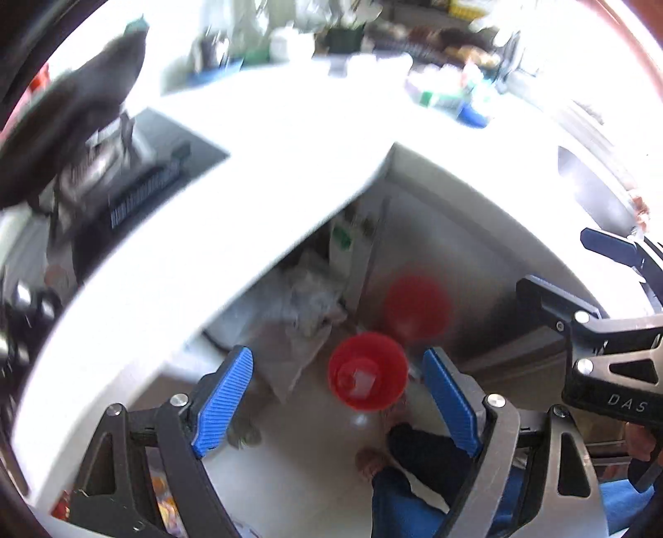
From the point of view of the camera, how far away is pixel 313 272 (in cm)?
63.6

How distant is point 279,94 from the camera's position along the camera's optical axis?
285mm

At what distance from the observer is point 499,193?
0.195 metres

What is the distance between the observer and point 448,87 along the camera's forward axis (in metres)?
0.277

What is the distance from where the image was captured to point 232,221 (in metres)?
0.171

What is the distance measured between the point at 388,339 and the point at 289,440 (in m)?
0.516

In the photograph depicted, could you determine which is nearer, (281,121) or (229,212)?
(229,212)

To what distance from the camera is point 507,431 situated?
0.051 metres

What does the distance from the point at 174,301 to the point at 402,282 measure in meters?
0.399

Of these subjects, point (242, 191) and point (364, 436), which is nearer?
point (242, 191)

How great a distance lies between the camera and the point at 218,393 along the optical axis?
0.074 meters

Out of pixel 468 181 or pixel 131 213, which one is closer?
pixel 131 213

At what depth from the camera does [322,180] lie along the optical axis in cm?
19.8

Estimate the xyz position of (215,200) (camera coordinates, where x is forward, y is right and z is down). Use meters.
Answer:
(0.181, -0.097, -0.062)

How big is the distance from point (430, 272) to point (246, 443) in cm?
84.6

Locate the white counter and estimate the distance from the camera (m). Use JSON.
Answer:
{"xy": [265, 174], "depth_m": 0.194}

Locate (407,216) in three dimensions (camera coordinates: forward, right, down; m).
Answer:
(0.324, 0.096, -0.083)

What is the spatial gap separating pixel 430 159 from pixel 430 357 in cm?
20.7
